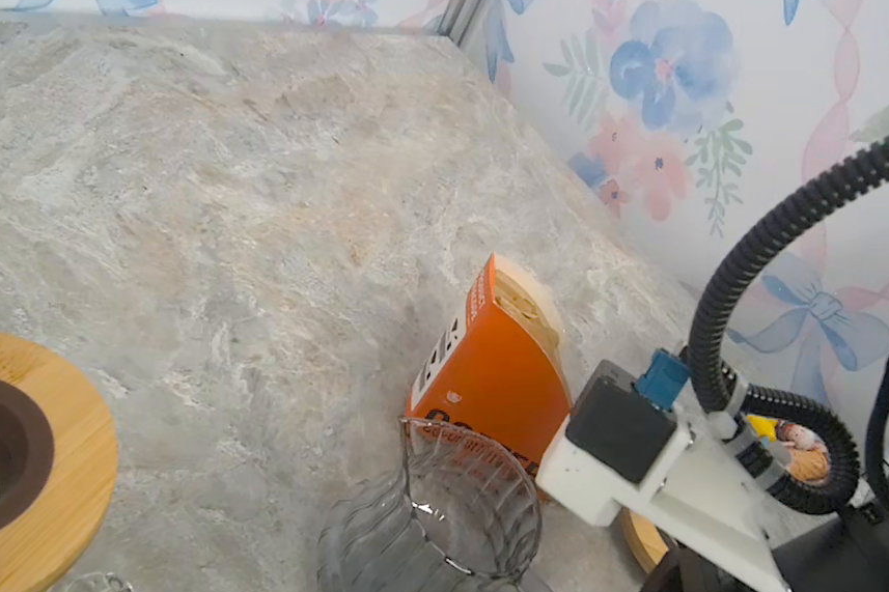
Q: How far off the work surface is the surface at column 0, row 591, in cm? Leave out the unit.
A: 12.2
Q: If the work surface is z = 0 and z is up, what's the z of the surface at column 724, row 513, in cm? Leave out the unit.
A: 20.9
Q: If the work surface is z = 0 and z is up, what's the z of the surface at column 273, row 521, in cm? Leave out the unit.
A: 0.0
